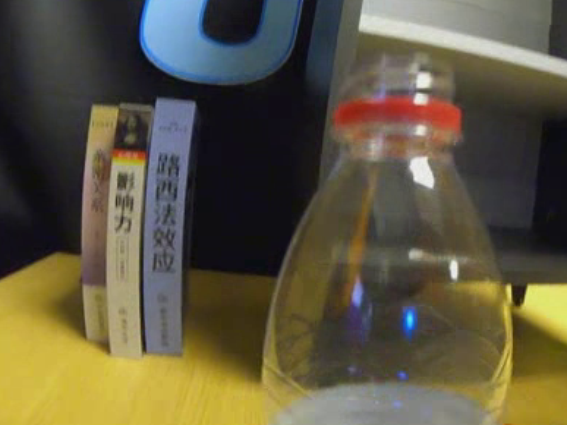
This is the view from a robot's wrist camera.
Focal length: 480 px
Compute the norm of the vector from the spot at (x=564, y=8) to the spot at (x=485, y=66). [metres] Round it. -> 0.39
depth check: the spot at (x=449, y=186) beyond the spot at (x=68, y=287)? Reply YES or NO. -> NO
Along the viewing direction, how far away is the spot at (x=523, y=94) in metres? Round it. -> 0.45
Tell me which of the spot at (x=416, y=402) and the spot at (x=485, y=66) sits nearer to the lens. -> spot at (x=416, y=402)
